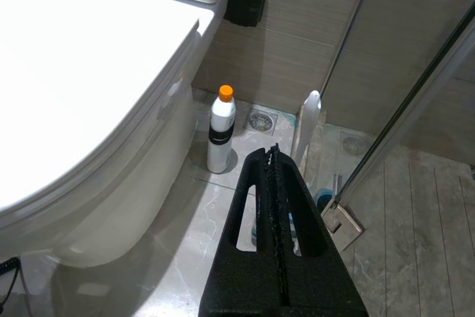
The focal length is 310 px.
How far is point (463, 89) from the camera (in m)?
0.842
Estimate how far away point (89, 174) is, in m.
0.390
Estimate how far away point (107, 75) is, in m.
0.450
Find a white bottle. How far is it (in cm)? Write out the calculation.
Position in the image: (224, 108)
Endpoints: (209, 127), (232, 130)
Span in the image = sqrt((232 - 209)^2 + (130 - 127)^2) = 23 px
Physical span: about 5.6 cm
Depth = focal length * physical span / span in the image = 310 * 5.6 / 23 = 75.5 cm
